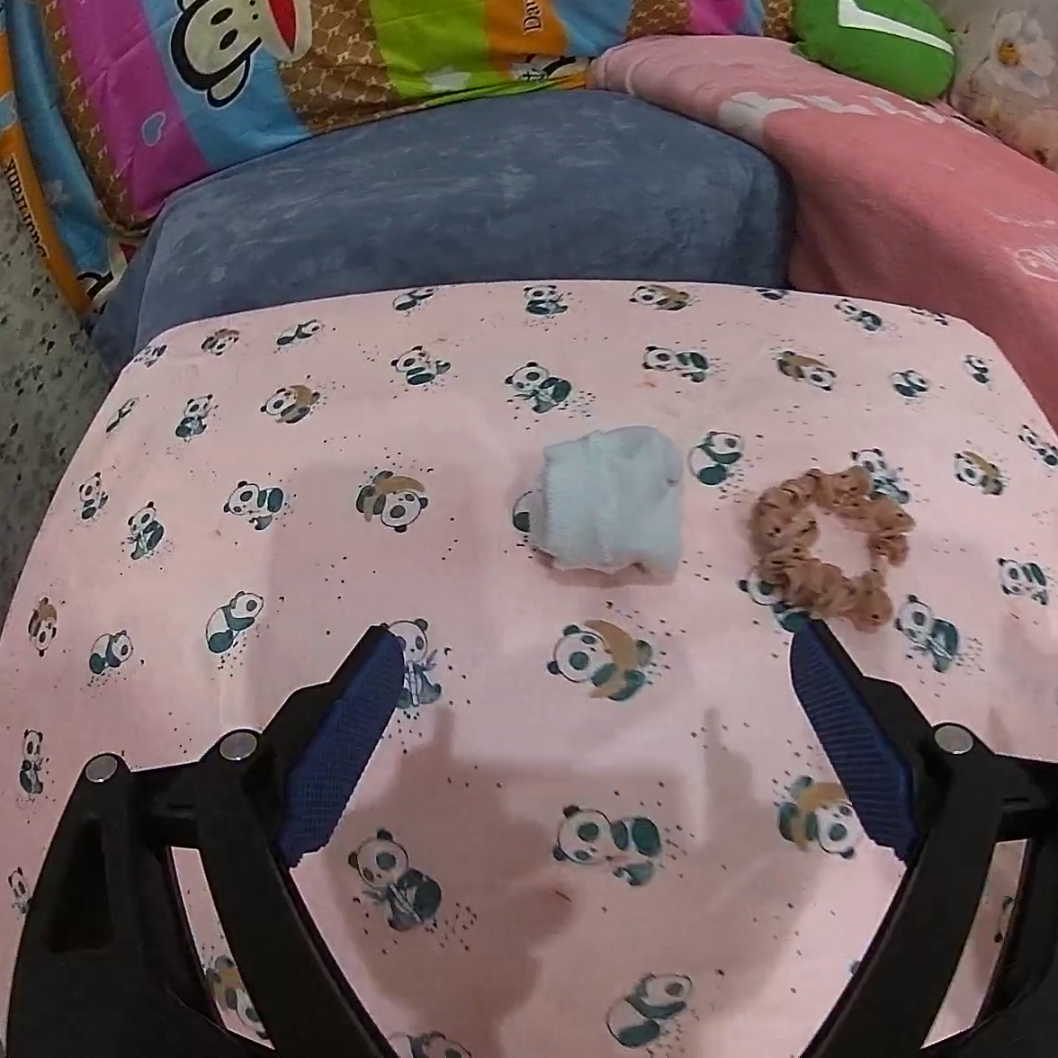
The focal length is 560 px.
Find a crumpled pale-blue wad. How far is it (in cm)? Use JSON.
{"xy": [609, 510], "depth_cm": 18.5}
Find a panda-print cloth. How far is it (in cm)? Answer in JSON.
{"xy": [203, 676], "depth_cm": 17.3}
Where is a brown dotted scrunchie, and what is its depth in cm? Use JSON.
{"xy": [834, 551], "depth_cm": 21.8}
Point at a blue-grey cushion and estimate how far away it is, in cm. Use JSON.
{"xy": [461, 195], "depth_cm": 43.8}
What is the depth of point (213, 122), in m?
0.451
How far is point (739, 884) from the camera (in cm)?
14.0
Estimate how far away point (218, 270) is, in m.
0.358
